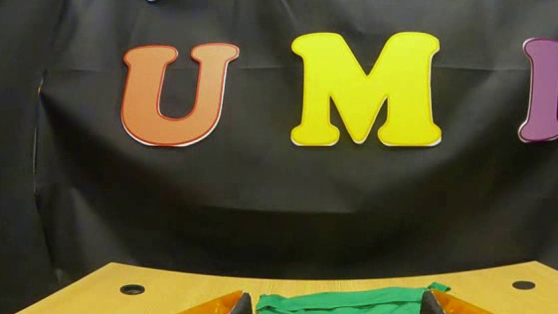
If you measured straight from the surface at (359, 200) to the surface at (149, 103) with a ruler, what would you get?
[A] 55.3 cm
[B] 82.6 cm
[A] 55.3 cm
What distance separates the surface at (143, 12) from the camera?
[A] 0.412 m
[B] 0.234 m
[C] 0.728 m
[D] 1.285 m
[C] 0.728 m
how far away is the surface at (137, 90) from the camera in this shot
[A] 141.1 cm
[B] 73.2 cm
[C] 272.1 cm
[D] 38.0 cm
[B] 73.2 cm
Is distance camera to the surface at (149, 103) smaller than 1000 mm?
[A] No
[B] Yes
[B] Yes
